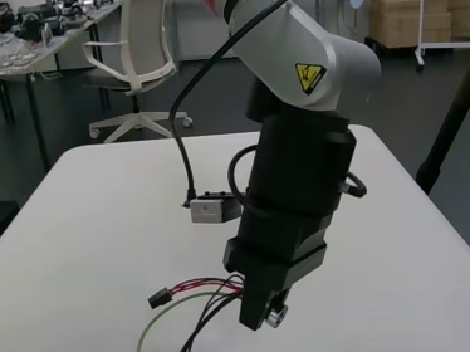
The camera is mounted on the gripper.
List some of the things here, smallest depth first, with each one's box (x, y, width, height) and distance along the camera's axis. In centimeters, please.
- brown cardboard box: [422, 13, 29, 30]; 452.8 cm
- brown cardboard box: [369, 11, 49, 38]; 455.5 cm

